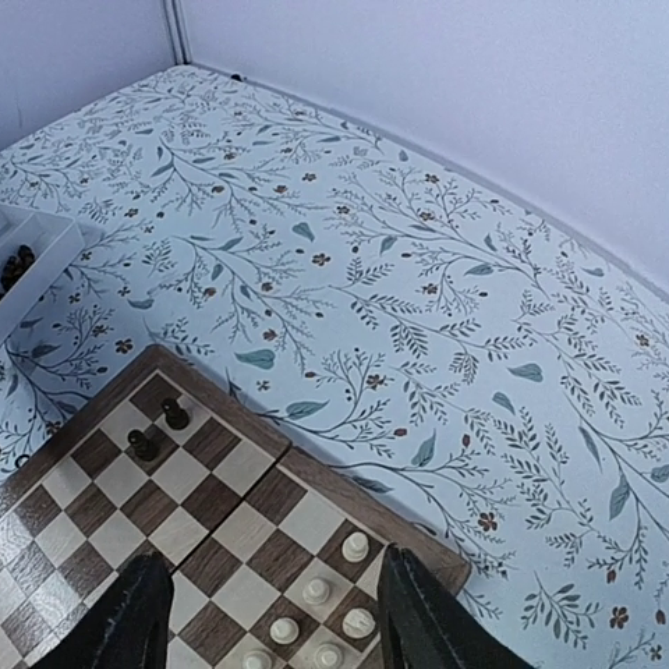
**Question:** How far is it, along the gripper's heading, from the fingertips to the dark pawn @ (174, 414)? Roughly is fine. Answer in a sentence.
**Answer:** In the gripper's forward direction, the gap from the tips to the dark pawn @ (174, 414) measures 20 cm.

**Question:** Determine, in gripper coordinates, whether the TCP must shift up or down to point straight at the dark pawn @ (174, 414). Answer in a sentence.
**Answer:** For pointing at the dark pawn @ (174, 414), the required vertical shift in the gripper frame is down.

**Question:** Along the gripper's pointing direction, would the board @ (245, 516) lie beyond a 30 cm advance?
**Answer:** Nope

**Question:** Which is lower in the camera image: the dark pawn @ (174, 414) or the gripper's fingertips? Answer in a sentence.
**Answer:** In the camera image, the gripper's fingertips appear lower than the dark pawn @ (174, 414).

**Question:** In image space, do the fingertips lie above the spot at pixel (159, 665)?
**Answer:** Yep.

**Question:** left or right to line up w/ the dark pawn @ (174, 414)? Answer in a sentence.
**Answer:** Relative to my fingers, the dark pawn @ (174, 414) is on my left.

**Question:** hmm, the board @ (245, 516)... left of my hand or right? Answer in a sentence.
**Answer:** For alignment with the board @ (245, 516), the direction of travel is left.

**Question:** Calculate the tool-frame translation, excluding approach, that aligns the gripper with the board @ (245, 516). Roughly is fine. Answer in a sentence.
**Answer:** In the gripper's frame, pointing the fingers straight at the board @ (245, 516) calls for a shift of 1 cm to the left and 14 cm down.

